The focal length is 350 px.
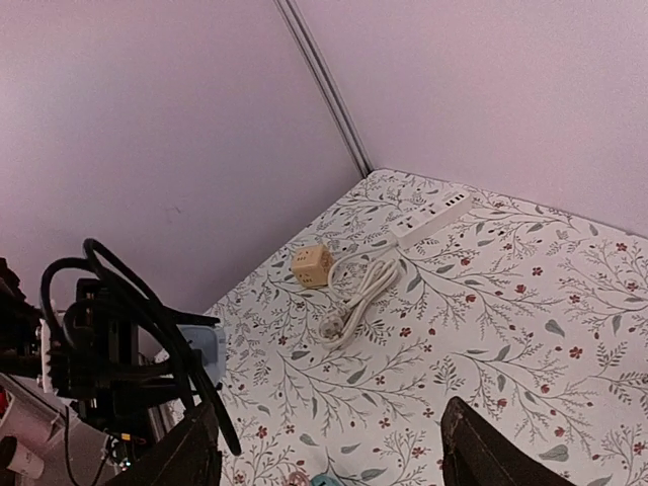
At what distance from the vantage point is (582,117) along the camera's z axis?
35.7cm

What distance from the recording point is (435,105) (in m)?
0.572

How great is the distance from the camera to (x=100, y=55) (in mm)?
491

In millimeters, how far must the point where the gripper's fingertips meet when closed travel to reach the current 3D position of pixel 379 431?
335

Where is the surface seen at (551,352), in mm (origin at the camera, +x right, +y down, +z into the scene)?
(271, 135, 339)

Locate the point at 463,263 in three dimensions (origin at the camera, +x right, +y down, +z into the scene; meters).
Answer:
(0.216, 0.036, 0.511)

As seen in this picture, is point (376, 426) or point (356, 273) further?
point (356, 273)

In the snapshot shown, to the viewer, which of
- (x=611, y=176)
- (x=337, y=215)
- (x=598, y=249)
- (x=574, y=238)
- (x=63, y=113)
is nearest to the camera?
(x=611, y=176)

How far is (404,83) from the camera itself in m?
0.592

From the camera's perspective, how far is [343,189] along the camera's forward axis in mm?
897

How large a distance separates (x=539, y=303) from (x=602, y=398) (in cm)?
16.0

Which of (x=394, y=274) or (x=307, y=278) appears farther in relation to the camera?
(x=307, y=278)

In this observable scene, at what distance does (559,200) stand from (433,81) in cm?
29.5

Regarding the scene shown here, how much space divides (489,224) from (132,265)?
0.697 m

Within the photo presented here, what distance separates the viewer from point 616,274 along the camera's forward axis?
0.356 m

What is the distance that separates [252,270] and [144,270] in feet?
0.844

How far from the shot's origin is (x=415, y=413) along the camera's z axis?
36.9 centimetres

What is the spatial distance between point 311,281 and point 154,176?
0.376 metres

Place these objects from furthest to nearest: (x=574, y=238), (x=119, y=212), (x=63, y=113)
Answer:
(x=119, y=212) → (x=63, y=113) → (x=574, y=238)

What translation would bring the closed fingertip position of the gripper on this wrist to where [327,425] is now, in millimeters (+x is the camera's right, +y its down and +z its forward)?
(2, 188, 311)

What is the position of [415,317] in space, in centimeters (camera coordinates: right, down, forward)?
(13.0, 11.1, 47.9)

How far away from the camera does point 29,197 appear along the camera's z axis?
1.602 ft

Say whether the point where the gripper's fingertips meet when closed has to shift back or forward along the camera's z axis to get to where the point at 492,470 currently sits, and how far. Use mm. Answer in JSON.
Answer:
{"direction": "back", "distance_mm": 33}

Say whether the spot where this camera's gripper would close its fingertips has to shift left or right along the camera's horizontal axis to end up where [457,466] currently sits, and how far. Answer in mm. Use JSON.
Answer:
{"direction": "right", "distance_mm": 37}

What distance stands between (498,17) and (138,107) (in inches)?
24.95

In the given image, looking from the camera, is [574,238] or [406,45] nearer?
[574,238]

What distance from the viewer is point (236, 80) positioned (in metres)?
0.661
